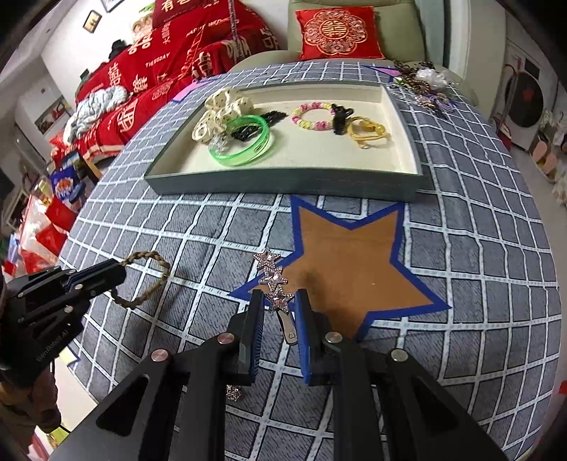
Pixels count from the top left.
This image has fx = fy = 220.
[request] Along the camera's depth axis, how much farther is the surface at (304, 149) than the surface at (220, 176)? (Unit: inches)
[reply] 1.2
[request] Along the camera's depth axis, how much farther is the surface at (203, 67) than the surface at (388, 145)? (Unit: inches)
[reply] 21.1
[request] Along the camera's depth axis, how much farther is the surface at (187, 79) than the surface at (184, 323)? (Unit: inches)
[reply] 28.3
